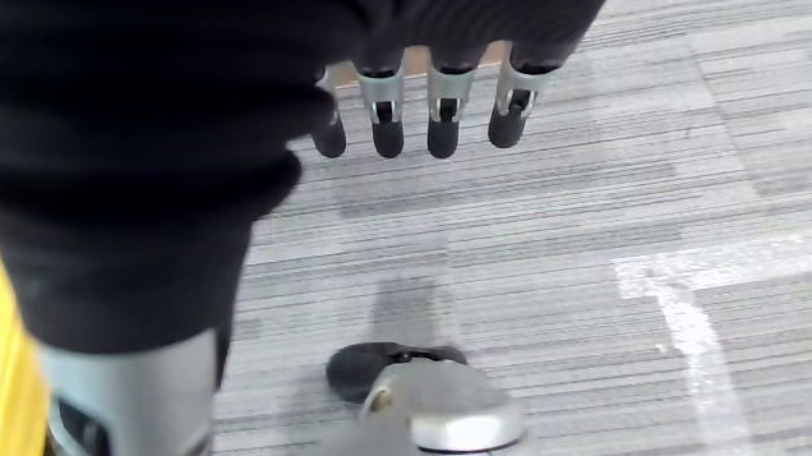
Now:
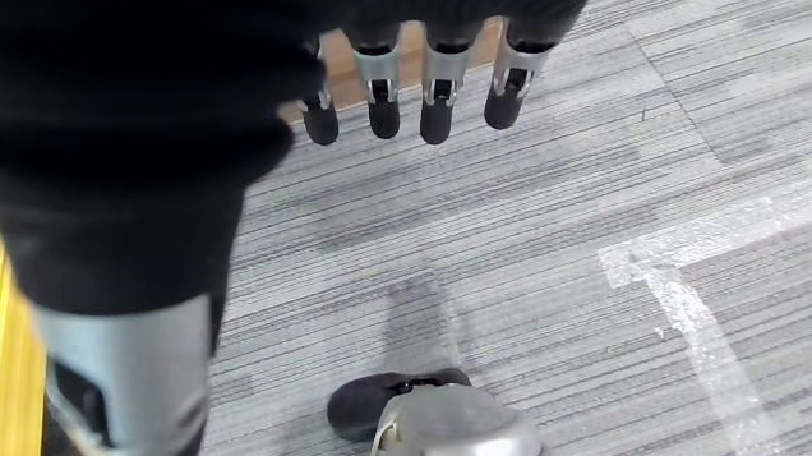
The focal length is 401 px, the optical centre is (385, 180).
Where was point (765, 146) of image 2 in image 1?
[806, 183]
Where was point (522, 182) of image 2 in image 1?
[551, 180]
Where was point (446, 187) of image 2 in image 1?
[473, 173]
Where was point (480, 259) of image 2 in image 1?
[496, 249]
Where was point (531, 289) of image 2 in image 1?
[541, 286]
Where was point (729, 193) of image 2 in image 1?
[759, 225]
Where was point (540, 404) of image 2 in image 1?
[530, 395]
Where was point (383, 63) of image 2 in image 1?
moved
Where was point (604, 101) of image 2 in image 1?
[650, 112]
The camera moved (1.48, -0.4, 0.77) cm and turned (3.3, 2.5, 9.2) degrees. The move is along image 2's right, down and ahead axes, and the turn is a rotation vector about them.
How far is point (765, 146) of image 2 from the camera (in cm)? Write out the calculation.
Match in image 1: (806, 183)
Lens distortion: small
With the camera's turn undone = (806, 183) rotated by (-3.3, -2.5, -9.2) degrees = (767, 142)
Shift in y = 142 - 146 = -4 px, too small to triangulate
Estimated depth ≈ 52.9 cm
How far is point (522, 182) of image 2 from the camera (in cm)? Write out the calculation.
Match in image 1: (551, 180)
Lens distortion: small
With the camera's turn undone = (551, 180) rotated by (-3.3, -2.5, -9.2) degrees = (531, 178)
Shift in x = 531 - 522 = 9 px, too small to triangulate
Estimated depth ≈ 56.0 cm
